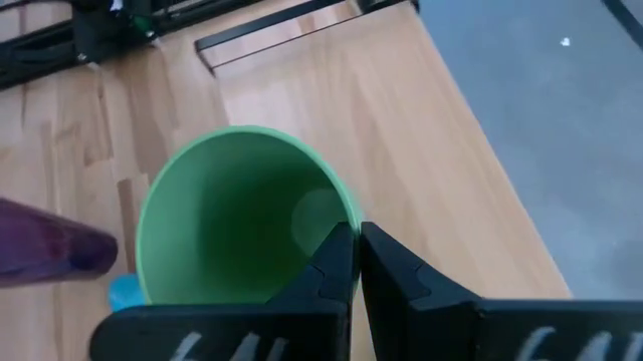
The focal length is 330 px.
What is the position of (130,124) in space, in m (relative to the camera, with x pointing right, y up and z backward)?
(-0.284, 0.080, -0.463)

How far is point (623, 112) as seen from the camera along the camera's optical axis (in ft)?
3.935

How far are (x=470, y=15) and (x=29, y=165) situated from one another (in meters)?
1.550

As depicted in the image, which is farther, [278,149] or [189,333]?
[278,149]

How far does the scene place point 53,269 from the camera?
0.322 m

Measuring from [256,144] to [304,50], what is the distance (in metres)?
0.207

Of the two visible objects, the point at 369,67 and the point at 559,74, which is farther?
the point at 559,74

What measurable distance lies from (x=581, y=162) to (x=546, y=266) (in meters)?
1.207

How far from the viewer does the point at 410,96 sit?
0.274 meters

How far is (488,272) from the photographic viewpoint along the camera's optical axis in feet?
0.754

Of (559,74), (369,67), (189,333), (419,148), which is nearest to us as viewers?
(189,333)

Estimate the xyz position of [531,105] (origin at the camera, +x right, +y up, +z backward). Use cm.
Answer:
(78.5, 28.9, -124.1)

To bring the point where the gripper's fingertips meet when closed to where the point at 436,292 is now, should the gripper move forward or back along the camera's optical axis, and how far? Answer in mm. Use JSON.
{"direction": "back", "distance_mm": 47}

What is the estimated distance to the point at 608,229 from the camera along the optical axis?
3.558 ft

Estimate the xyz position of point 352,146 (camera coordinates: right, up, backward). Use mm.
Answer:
(20, 28, -267)

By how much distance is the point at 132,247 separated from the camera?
0.409 metres

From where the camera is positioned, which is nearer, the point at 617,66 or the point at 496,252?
the point at 496,252

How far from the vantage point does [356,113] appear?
27.4cm

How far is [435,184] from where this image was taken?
252 millimetres

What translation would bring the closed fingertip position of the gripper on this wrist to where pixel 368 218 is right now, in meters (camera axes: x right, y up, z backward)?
(0.020, -0.010, -0.140)

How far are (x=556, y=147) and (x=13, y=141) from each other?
4.866 ft

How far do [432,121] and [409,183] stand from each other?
0.185 feet

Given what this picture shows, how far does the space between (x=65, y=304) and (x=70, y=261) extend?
0.333 feet

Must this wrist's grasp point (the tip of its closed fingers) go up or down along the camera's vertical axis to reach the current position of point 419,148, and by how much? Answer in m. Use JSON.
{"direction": "up", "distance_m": 0.044}

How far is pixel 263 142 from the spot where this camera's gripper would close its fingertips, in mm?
47

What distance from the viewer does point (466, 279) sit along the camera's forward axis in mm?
230

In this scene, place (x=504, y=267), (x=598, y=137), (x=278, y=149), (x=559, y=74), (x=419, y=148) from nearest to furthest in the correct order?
(x=278, y=149) < (x=504, y=267) < (x=419, y=148) < (x=598, y=137) < (x=559, y=74)
